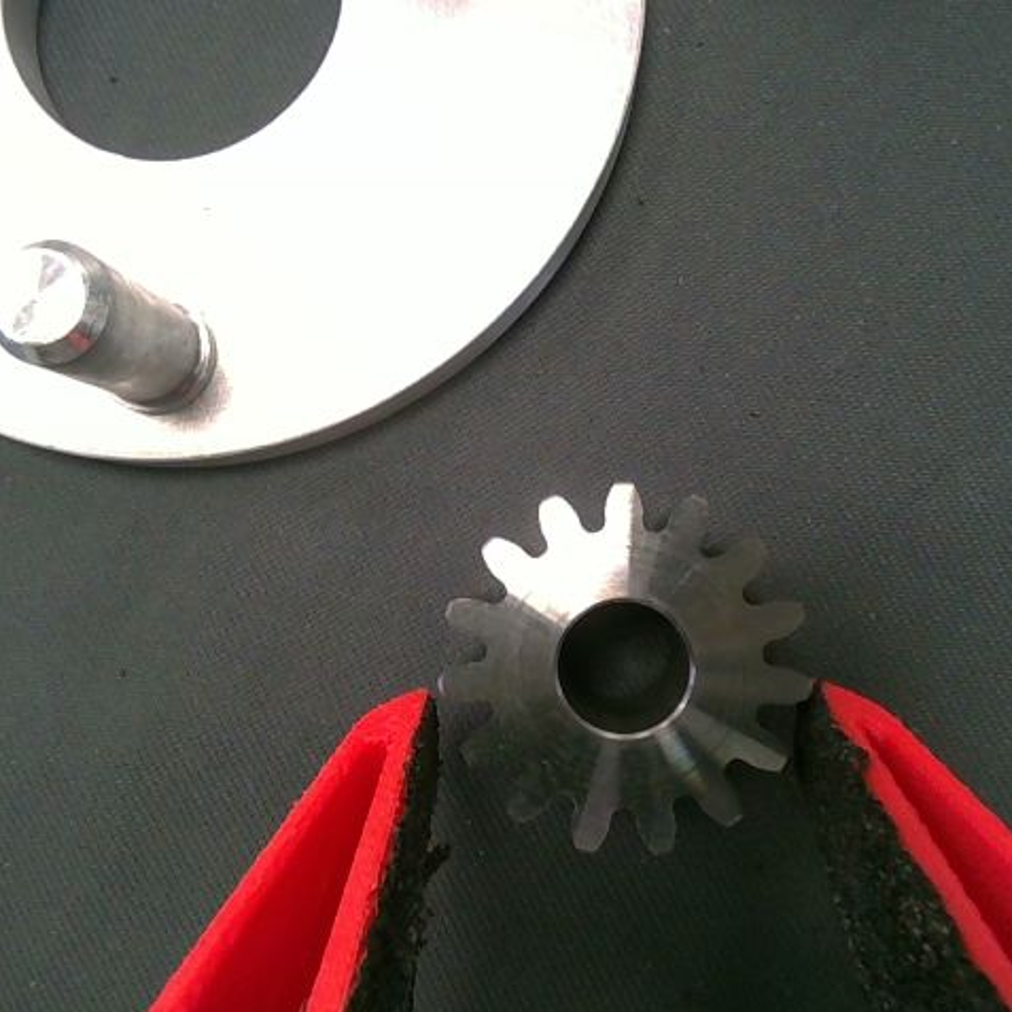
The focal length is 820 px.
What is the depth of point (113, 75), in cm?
12.2
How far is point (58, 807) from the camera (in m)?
0.114
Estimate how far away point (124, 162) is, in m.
0.115
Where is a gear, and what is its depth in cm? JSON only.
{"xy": [626, 677], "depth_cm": 10.8}
